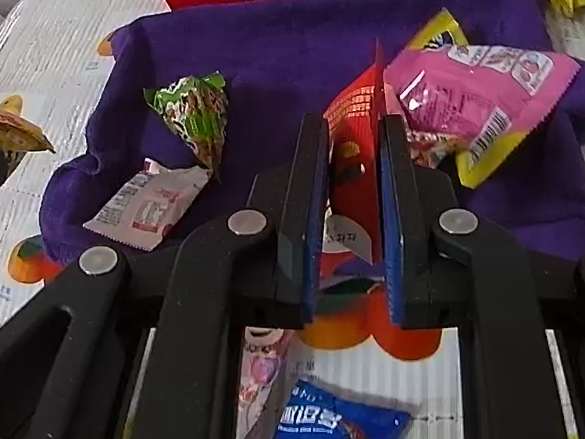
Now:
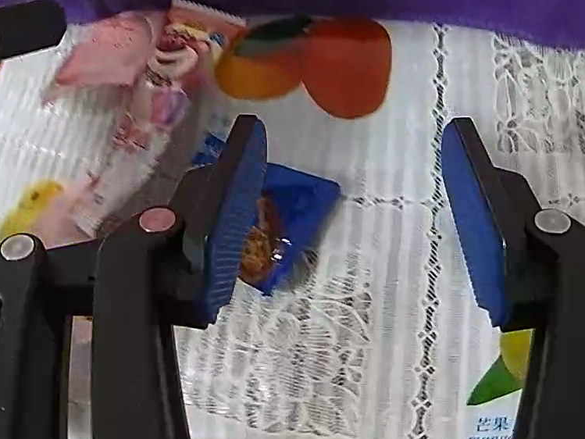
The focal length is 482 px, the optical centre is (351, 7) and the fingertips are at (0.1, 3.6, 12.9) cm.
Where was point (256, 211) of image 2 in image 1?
[347, 435]
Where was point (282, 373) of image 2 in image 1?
out of view
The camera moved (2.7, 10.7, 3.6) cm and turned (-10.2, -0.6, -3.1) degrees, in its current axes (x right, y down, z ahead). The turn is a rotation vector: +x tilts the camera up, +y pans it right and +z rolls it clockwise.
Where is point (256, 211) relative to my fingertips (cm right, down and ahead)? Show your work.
In image 1: (347, 435)
Lens distortion: too large to triangulate
Depth ≈ 17.3 cm
Right of the camera ≈ -3.7 cm
Down from the camera ≈ 8.0 cm
Offset = (right, down, depth) - fingertips = (-3.7, 8.0, 17.3) - (0.1, 3.6, 12.9) = (-3.8, 4.4, 4.4) cm
Would the fingertips close on that exact spot? no
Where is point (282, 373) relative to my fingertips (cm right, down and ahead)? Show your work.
In image 1: out of view, so can't triangulate
Depth ≈ 13.9 cm
Right of the camera ≈ -2.6 cm
Down from the camera ≈ 13.6 cm
Offset = (right, down, depth) - fingertips = (-2.6, 13.6, 13.9) - (0.1, 3.6, 12.9) = (-2.7, 10.0, 1.0) cm
Would the fingertips close on that exact spot? no
